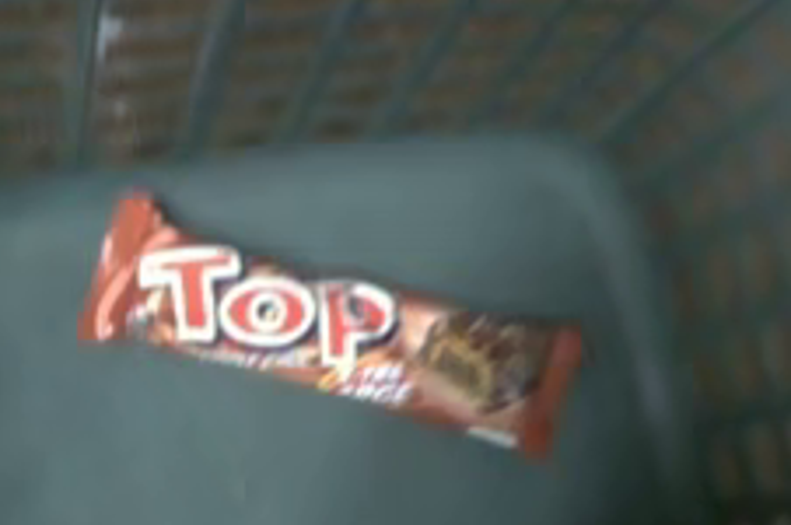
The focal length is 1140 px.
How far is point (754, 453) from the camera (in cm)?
42.9
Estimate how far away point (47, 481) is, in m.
0.371
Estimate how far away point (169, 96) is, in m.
0.348
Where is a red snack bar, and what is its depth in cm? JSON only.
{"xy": [474, 372], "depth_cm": 42.2}
